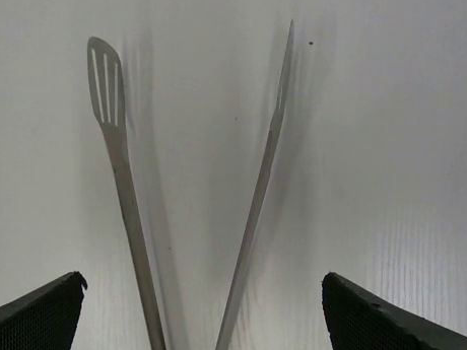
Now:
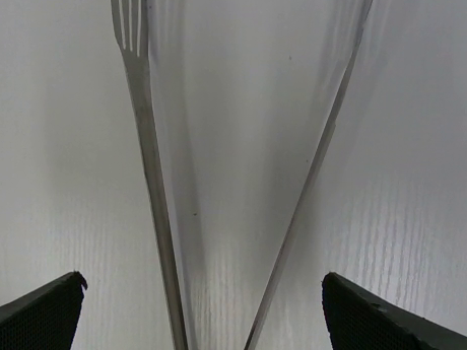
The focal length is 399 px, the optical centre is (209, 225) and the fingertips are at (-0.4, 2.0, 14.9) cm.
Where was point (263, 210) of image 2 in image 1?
[223, 240]
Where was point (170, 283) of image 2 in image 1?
[149, 306]
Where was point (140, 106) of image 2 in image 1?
[118, 164]
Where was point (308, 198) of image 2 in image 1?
[254, 231]
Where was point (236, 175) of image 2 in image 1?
[198, 213]
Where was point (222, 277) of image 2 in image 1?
[195, 299]
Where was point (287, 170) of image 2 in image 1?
[239, 207]
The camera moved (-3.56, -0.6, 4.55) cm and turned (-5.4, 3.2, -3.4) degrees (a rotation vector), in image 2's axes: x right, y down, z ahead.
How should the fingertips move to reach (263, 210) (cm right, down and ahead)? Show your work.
Match in image 1: (223, 240)
Lens distortion: small
With the camera's turn undone = (223, 240) rotated by (5.4, -3.2, 3.4) degrees = (201, 203)
Shift in x = 201 - 263 = -62 px
Pixels from centre = 201 - 209 = -8 px
Depth = (focal length * move right - pixels from centre * move ahead) / shift = (399 * (-3.56) - (-8) * 4.55) / (-62) = (-1420.44 - (-36.4)) / (-62) = -1384.04 / (-62) = 22.3 cm
Right of the camera = (x - centre x) * depth / focal length = (263 - 209) * 22.3 / 399 = 3.0 cm
Down from the camera = (y - centre y) * depth / focal length = (210 - 225) * 22.3 / 399 = -0.8 cm
From the fingertips = (right, down, depth) - fingertips = (3.0, -0.8, 22.3) - (-0.4, 2.0, 14.9) = (3.4, -2.8, 7.4) cm
Between the fingers? no
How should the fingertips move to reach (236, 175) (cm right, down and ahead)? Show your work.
Match in image 1: (198, 213)
Lens distortion: small
With the camera's turn undone = (198, 213) rotated by (5.4, -3.2, 3.4) degrees = (177, 174)
Shift in x = 177 - 236 = -59 px
Pixels from centre = 177 - 209 = -32 px
Depth = (focal length * move right - pixels from centre * move ahead) / shift = (399 * (-3.56) - (-32) * 4.55) / (-59) = (-1420.44 - (-145.6)) / (-59) = -1274.84 / (-59) = 21.6 cm
Right of the camera = (x - centre x) * depth / focal length = (236 - 209) * 21.6 / 399 = 1.5 cm
Down from the camera = (y - centre y) * depth / focal length = (175 - 225) * 21.6 / 399 = -2.7 cm
From the fingertips = (right, down, depth) - fingertips = (1.5, -2.7, 21.6) - (-0.4, 2.0, 14.9) = (1.9, -4.7, 6.7) cm
Between the fingers? no
